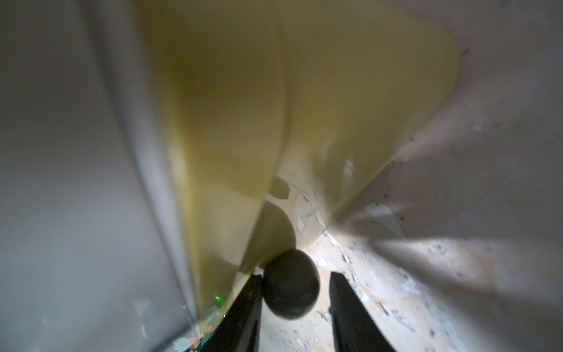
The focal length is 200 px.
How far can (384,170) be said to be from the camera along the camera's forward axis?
0.082m

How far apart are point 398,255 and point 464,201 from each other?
0.118ft

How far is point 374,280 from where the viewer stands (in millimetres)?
102

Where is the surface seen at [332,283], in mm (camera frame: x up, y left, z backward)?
(-47, -19, -88)

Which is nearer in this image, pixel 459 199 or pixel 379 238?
pixel 459 199

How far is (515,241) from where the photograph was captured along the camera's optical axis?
57 mm

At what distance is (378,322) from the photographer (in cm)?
10.8

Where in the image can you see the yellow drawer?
(228, 121)

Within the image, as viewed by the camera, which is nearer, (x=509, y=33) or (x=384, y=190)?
(x=509, y=33)

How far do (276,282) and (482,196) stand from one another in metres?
0.085

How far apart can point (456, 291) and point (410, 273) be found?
0.052 feet

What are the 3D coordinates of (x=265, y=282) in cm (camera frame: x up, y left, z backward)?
(-5.1, 1.2, -9.7)

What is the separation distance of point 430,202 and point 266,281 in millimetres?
78

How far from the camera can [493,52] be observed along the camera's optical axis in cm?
5.1

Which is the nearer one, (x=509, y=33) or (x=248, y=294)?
(x=509, y=33)

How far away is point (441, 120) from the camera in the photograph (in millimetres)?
63

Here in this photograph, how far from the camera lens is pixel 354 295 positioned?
7.6 centimetres

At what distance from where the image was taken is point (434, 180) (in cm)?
6.9
